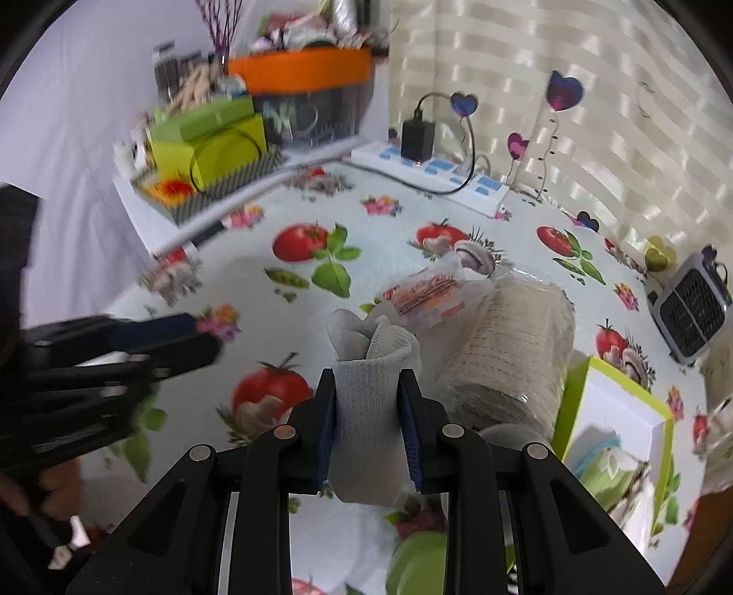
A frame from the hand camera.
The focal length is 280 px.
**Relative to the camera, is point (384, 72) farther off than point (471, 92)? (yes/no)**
Yes.

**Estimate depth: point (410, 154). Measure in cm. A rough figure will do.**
39

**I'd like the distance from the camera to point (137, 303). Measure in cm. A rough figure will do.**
26

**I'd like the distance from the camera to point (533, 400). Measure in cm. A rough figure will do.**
14

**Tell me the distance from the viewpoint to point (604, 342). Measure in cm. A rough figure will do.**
23

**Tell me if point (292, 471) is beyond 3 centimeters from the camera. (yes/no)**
Yes.

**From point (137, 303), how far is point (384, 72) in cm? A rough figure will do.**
58

